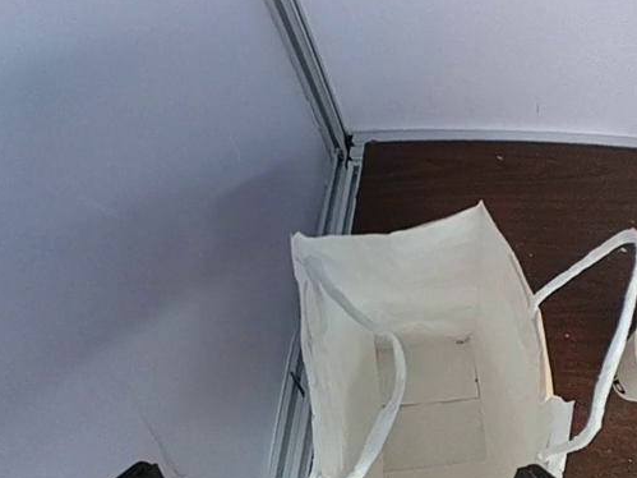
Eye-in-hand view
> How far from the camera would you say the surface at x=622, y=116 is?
51.0 centimeters.
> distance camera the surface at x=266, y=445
47.5 centimeters.
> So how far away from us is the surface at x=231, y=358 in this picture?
41.6 centimeters.
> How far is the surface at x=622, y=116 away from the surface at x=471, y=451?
51.4 centimeters.
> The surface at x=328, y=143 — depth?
66.9 centimeters.
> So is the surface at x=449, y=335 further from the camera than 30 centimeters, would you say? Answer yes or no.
Yes.
